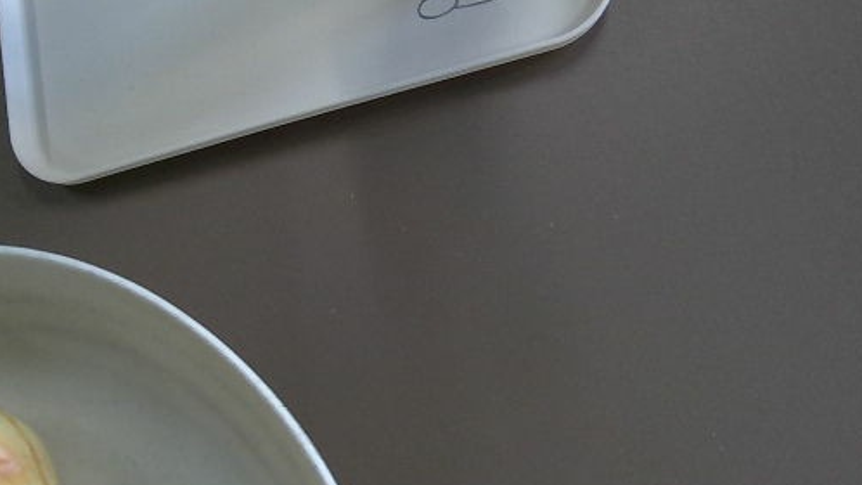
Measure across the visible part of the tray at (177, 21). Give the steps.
True size ≈ 29.7 cm
Opposite edges: (0, 35), (578, 35)
Apparent size = 578 - 0 = 578 px
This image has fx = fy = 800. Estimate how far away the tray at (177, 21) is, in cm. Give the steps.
Depth = focal length * true size / apparent size = 800 * 29.7 / 578 = 41.1 cm
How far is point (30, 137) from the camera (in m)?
0.418
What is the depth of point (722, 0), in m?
0.351
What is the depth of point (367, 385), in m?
0.360
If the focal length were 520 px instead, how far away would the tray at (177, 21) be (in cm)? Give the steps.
Depth = focal length * true size / apparent size = 520 * 29.7 / 578 = 26.7 cm
